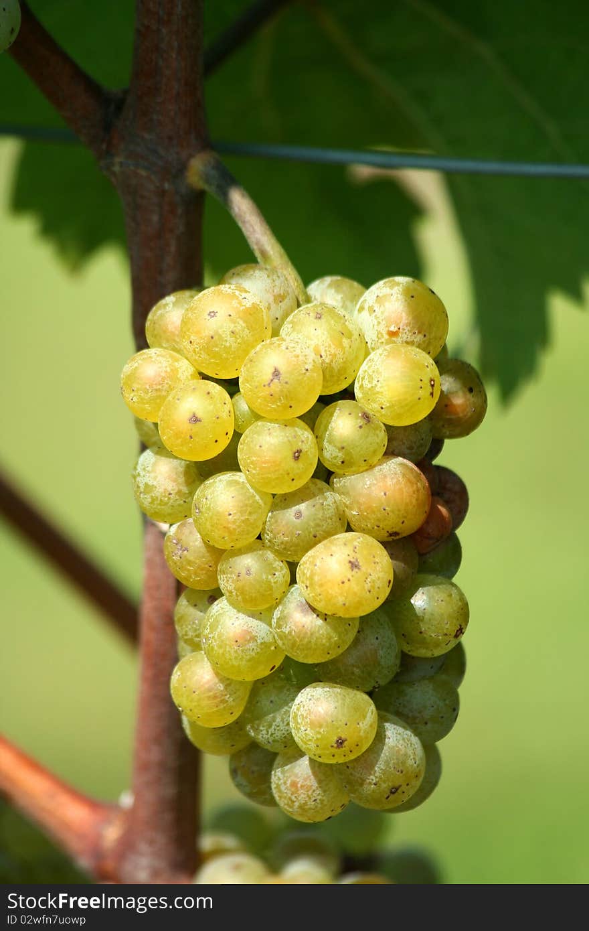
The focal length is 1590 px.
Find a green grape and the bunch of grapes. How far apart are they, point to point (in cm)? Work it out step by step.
Green grape: at (385, 499), depth: about 26.6 cm
Bunch of grapes: at (308, 529), depth: about 26.9 cm
Offset across the image: about 1.4 cm
Depth offset = 26.9 - 26.6 = 0.3 cm
Total distance = sqrt(offset across the image^2 + depth offset^2) = sqrt(1.4^2 + 0.3^2) = 1.4 cm
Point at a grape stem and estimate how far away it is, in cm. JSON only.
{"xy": [242, 214], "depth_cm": 28.2}
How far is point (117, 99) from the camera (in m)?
0.30
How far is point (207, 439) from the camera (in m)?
0.27
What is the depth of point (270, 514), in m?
0.27
